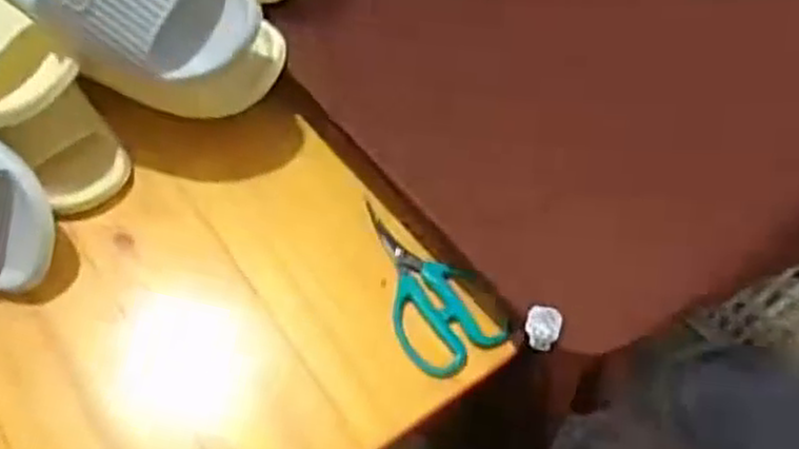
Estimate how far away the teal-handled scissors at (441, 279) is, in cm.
63.0
